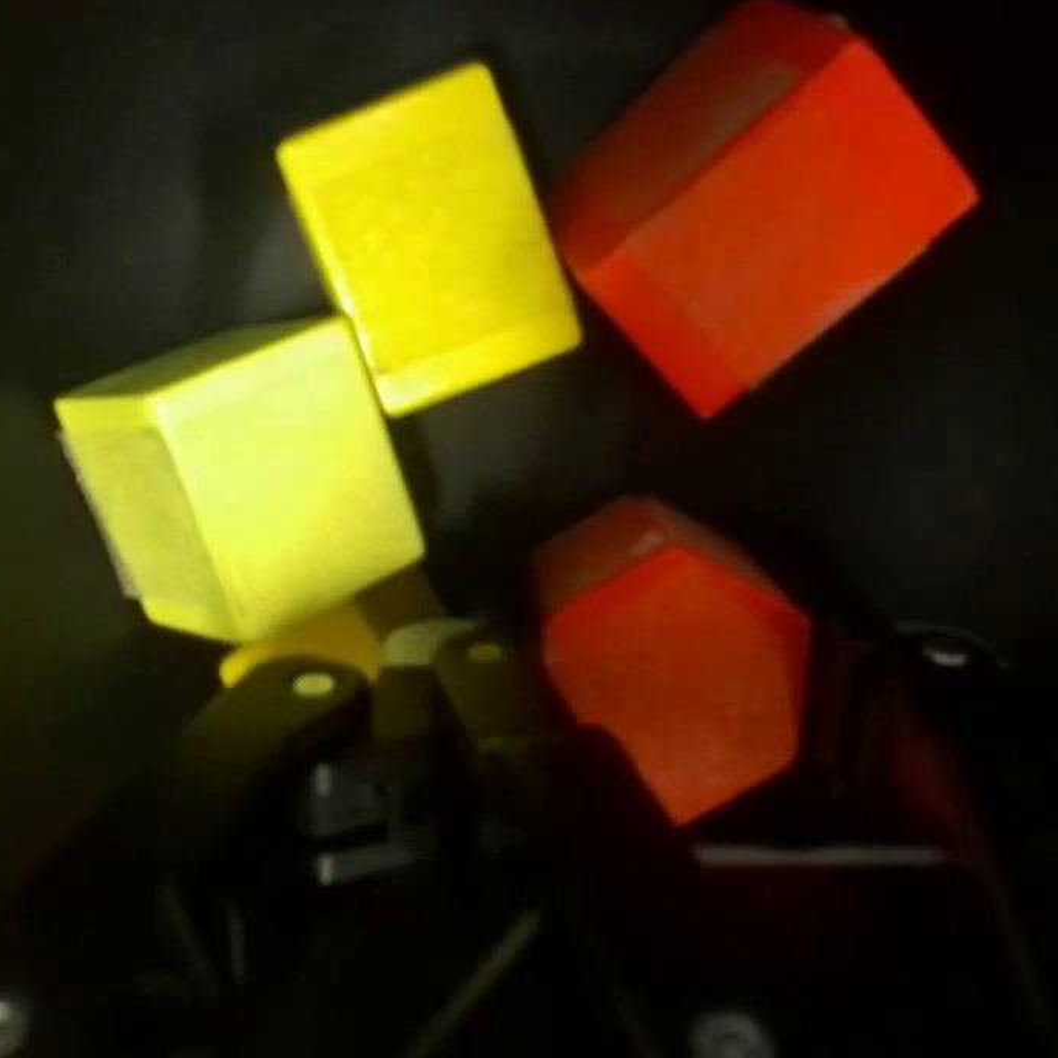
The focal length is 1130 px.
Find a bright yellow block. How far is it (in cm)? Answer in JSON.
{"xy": [409, 176], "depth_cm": 14.6}
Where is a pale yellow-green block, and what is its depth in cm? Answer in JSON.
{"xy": [230, 446], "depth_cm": 14.2}
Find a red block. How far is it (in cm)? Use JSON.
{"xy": [771, 184], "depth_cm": 13.5}
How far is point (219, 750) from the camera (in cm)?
10.7
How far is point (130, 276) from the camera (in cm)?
15.9
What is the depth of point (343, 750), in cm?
11.7
